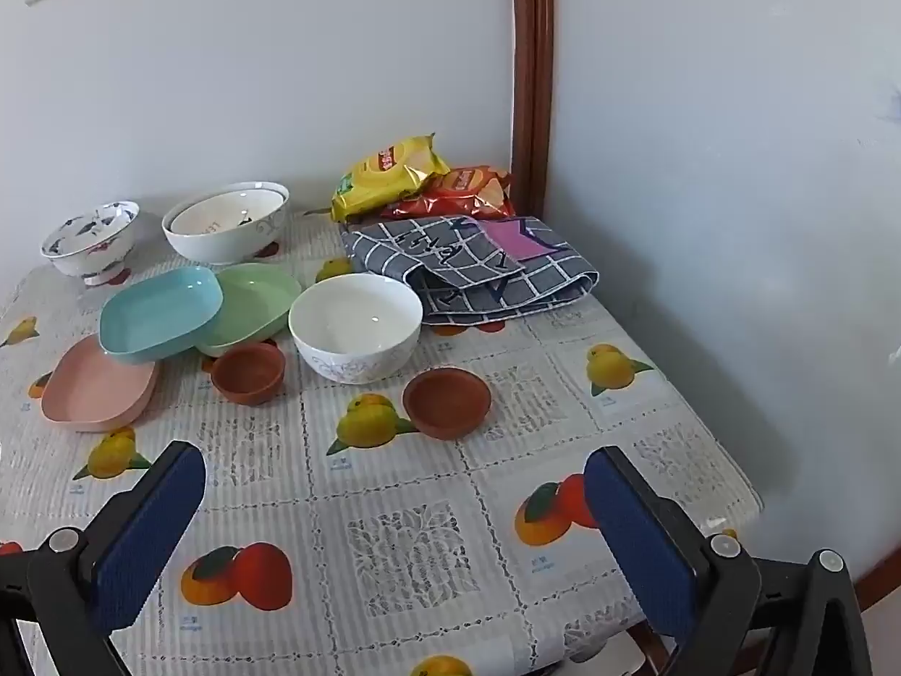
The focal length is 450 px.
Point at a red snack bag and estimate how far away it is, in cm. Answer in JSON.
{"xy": [468, 190], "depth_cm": 61.9}
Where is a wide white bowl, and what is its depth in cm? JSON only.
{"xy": [95, 252], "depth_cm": 52.4}
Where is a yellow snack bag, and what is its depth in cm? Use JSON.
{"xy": [396, 171], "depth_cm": 61.6}
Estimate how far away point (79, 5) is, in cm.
44.3
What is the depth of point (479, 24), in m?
0.64
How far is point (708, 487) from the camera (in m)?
0.29
